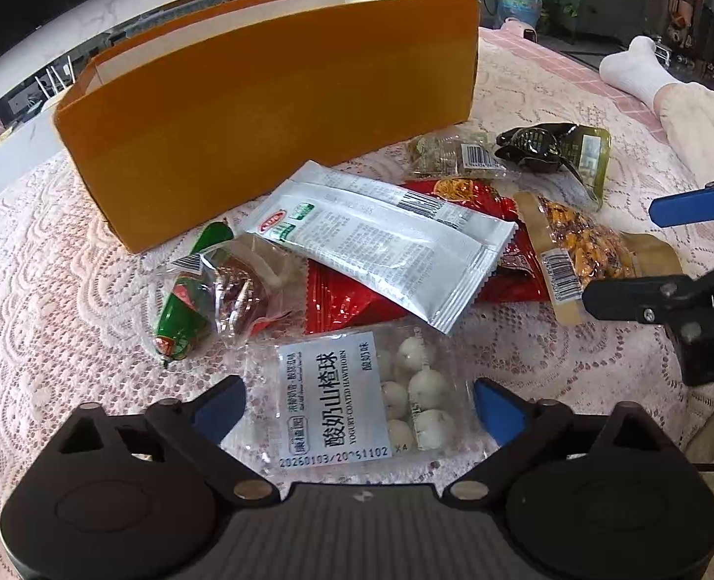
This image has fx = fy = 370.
[INFO] estimated 3D distance, the spot at pixel (x=343, y=151) to the hawthorn-ball pack at pixel (x=361, y=400) (mm): 181
[INFO] more distant: the spot at pixel (x=213, y=153) or the spot at pixel (x=579, y=238): spot at pixel (x=213, y=153)
[INFO] deeper object, the spot at pixel (x=83, y=421) vs the spot at pixel (x=279, y=310): spot at pixel (x=279, y=310)
